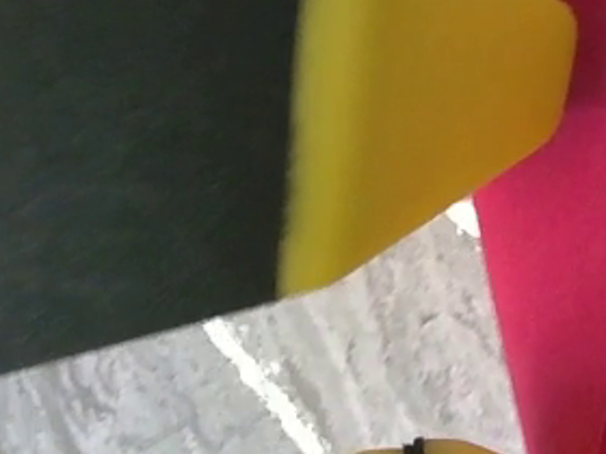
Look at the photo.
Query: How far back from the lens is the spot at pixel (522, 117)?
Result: The spot at pixel (522, 117) sits about 8.6cm away.
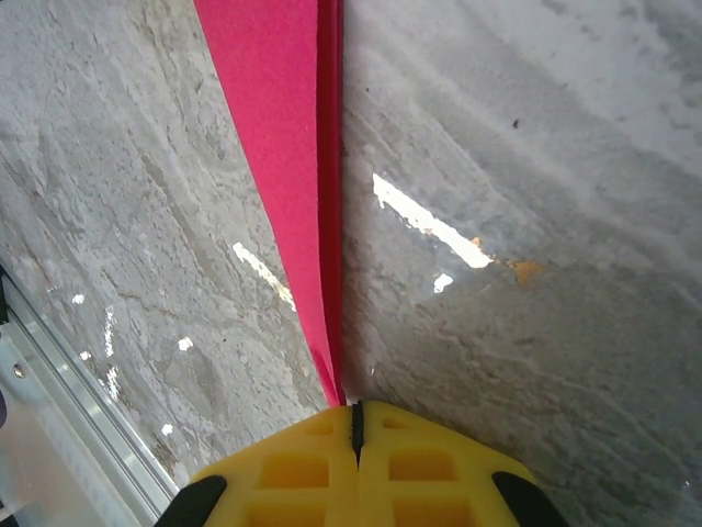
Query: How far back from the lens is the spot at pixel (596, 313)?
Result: The spot at pixel (596, 313) sits about 6.0cm away.
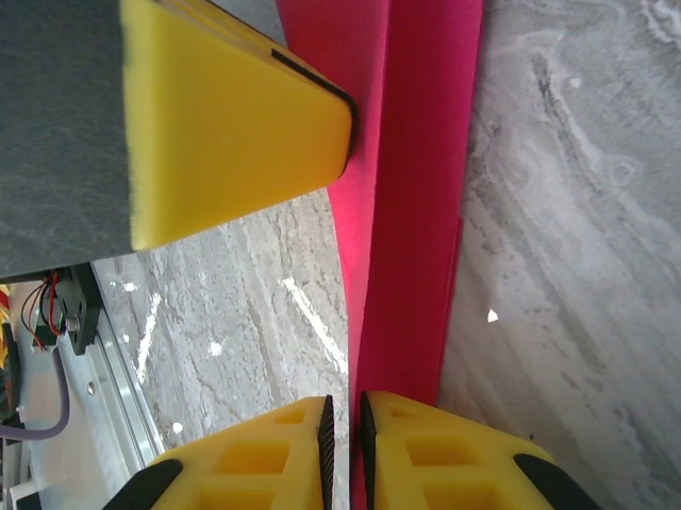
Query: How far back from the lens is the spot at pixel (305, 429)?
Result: The spot at pixel (305, 429) sits about 7.3cm away.
